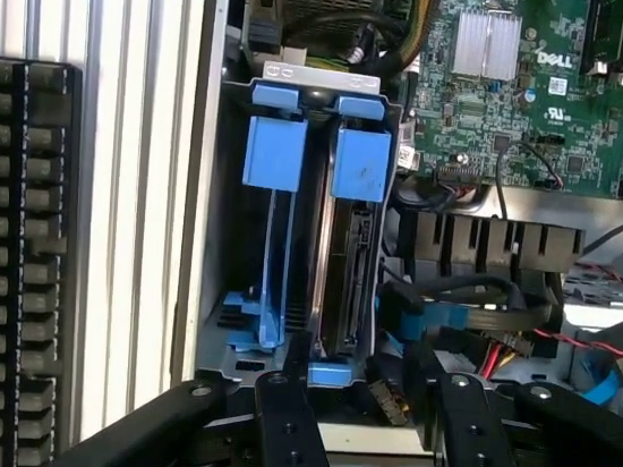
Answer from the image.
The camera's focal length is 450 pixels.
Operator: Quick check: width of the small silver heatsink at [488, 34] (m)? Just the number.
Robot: 0.043
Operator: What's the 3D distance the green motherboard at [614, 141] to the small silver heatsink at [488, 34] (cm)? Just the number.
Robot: 12.6
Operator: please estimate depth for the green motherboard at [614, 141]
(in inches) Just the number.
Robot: 12.8
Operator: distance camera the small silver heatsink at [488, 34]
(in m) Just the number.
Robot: 0.303
